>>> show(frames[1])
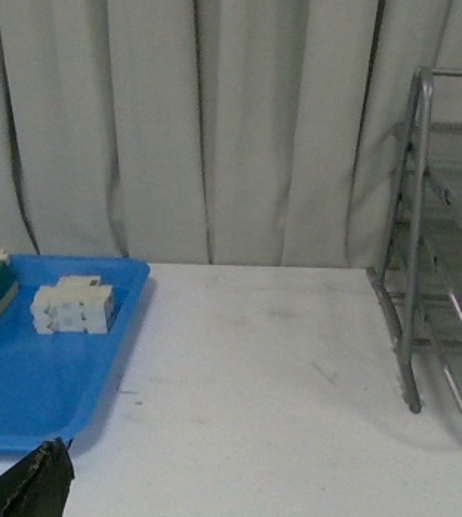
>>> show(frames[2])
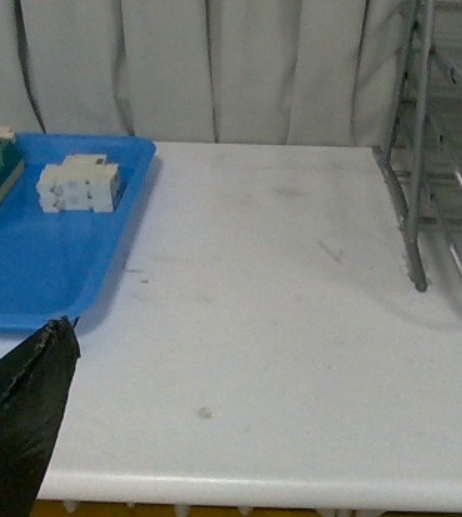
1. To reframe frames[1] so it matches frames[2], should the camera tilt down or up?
Down.
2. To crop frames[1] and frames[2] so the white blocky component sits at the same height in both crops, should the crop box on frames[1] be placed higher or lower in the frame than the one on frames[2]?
Lower.
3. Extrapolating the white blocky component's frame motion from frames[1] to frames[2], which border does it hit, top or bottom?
Top.
